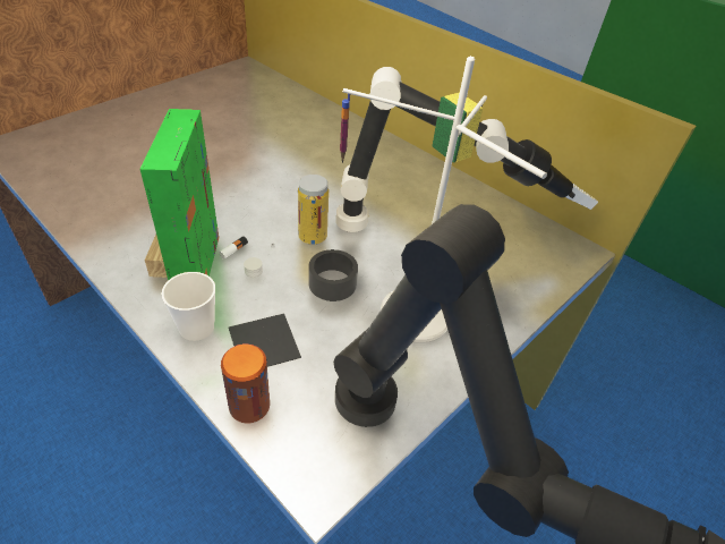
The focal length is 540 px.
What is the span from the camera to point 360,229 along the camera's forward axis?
117.7 centimetres

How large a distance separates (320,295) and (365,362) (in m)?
0.296

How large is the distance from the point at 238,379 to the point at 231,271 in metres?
0.363

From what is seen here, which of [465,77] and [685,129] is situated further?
[685,129]

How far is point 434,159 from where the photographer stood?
4.637ft

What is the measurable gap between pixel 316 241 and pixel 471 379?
0.610 metres

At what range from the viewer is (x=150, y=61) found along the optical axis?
1.553m

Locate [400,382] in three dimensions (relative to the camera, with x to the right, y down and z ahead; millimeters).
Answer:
(63, 186, 909)

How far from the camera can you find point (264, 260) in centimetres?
109.6

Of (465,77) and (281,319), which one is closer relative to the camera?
(465,77)

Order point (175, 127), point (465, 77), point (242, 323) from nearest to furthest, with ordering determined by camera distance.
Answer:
point (465, 77) < point (175, 127) < point (242, 323)

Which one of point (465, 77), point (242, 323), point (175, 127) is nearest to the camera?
point (465, 77)

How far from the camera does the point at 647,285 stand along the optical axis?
2041 millimetres

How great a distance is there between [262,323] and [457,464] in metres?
0.790

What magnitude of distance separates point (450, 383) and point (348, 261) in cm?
30.6

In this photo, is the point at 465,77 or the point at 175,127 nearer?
the point at 465,77

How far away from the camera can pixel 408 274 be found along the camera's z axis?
1.903 ft

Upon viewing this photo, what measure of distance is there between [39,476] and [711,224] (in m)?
2.188

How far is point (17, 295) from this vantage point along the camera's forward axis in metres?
1.769

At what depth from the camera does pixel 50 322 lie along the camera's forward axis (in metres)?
1.699

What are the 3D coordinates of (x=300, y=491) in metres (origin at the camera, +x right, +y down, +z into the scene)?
(-0.089, 0.313, 0.763)

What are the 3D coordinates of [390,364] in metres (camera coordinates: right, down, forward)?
(0.038, 0.129, 0.752)

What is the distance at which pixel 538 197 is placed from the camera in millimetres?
1260
